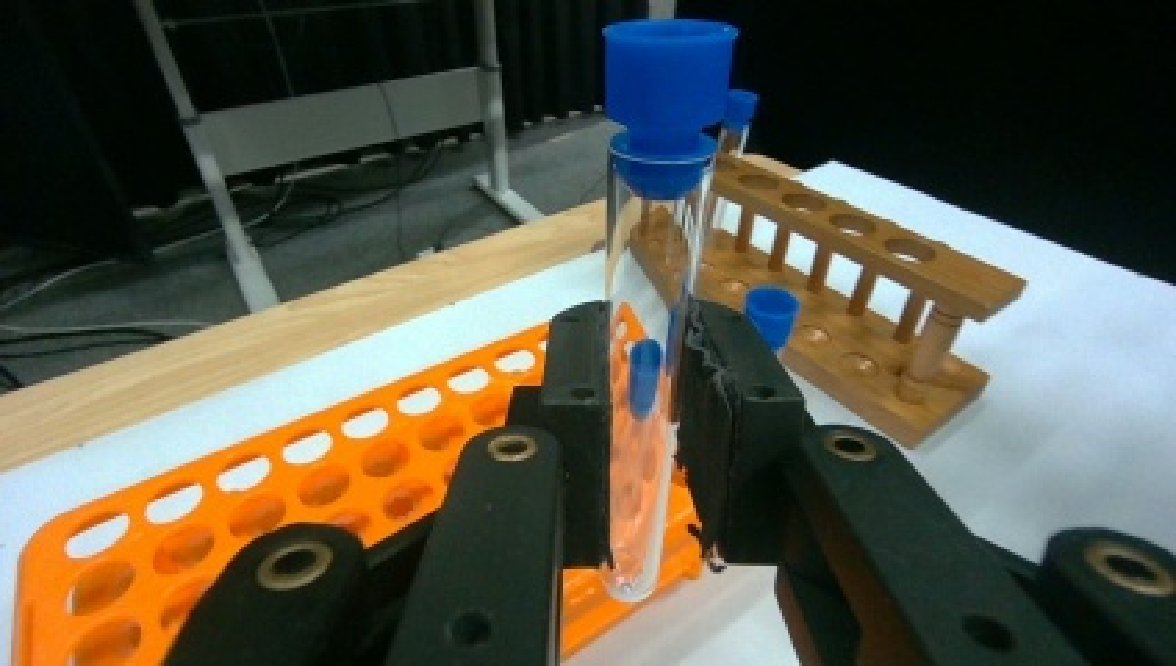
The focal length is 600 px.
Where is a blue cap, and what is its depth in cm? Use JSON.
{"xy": [769, 306], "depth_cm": 18.5}
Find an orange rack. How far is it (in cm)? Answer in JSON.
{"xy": [348, 467], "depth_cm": 21.8}
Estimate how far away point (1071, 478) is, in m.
0.278
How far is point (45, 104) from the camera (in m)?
1.171
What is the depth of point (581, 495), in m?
0.081
